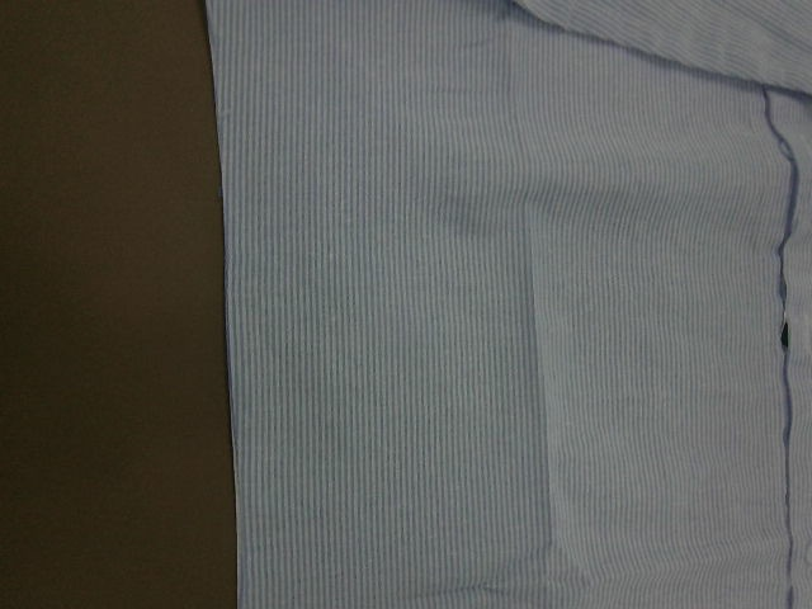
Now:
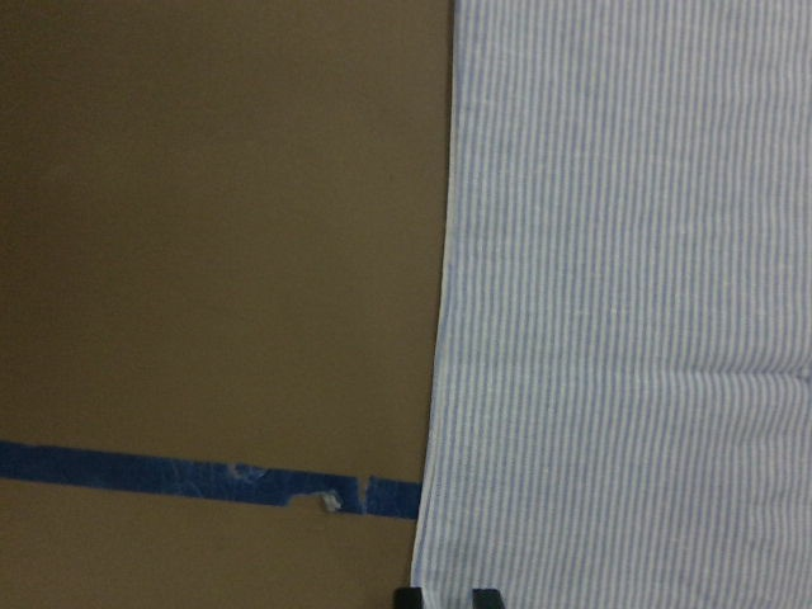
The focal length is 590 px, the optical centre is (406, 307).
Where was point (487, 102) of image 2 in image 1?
[256, 446]
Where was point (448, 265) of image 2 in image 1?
[239, 562]
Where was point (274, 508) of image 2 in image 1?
out of view
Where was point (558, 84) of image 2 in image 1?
[305, 424]
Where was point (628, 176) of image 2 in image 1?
[358, 479]
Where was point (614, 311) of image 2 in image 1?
[357, 571]
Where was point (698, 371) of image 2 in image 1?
[419, 599]
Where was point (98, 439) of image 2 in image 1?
out of view
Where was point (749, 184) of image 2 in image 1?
[439, 470]
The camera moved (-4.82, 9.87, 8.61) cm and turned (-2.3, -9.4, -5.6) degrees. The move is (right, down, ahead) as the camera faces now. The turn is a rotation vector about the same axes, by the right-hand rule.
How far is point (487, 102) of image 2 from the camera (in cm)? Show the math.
Same point in image 1: (256, 446)
Lens distortion: small
With the camera's turn undone = (256, 446) rotated by (2.3, 9.4, 5.6) degrees = (345, 408)
Disparity in y = 408 - 102 = 306 px
Pixels from centre = 408 - 307 = 101 px
Depth = (focal length × move down - pixels from centre × move ahead) / disparity = (590 × 9.87 - 101 × 8.61) / 306 = (5823.3 - 869.61) / 306 = 4953.69 / 306 = 16.2 cm
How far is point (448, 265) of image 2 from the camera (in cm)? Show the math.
Same point in image 1: (239, 562)
Lens distortion: small
With the camera's turn undone = (239, 562) rotated by (2.3, 9.4, 5.6) degrees = (320, 514)
Disparity in y = 514 - 265 = 249 px
Pixels from centre = 514 - 307 = 207 px
Depth = (focal length × move down - pixels from centre × move ahead) / disparity = (590 × 9.87 - 207 × 8.61) / 249 = (5823.3 - 1782.27) / 249 = 4041.03 / 249 = 16.2 cm
